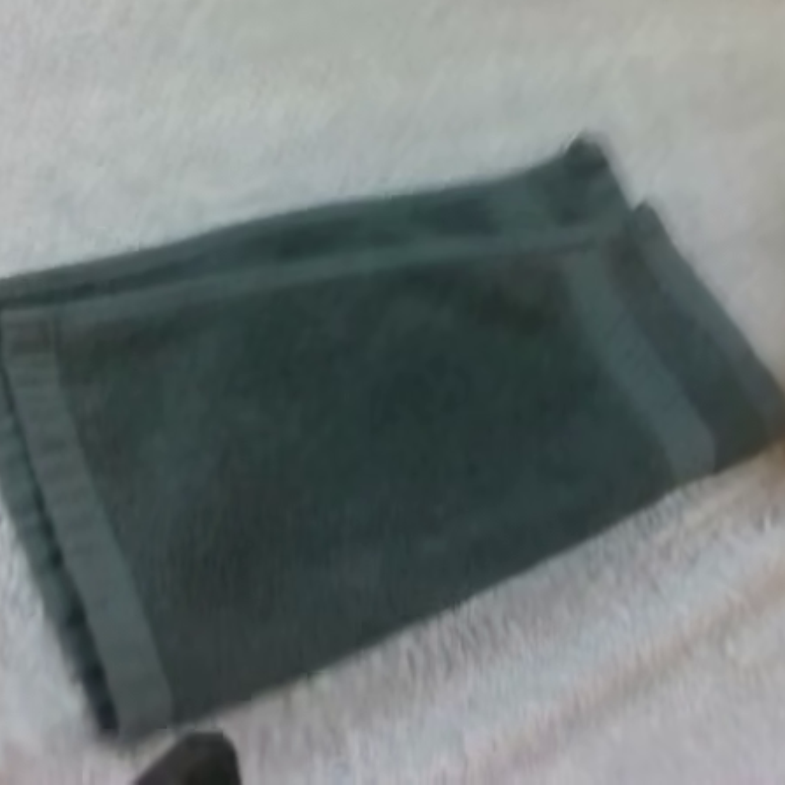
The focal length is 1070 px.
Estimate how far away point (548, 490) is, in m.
0.377
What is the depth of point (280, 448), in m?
0.341
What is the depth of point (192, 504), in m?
0.322
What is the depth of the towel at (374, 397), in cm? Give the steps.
Physical size ≈ 14.8 cm
Edges: (302, 212), (454, 603)
Apparent size = √((454 - 302)² + (603 - 212)²) = 420 px
Depth = focal length · physical size / apparent size = 1070 · 14.8 / 420 = 37.7 cm
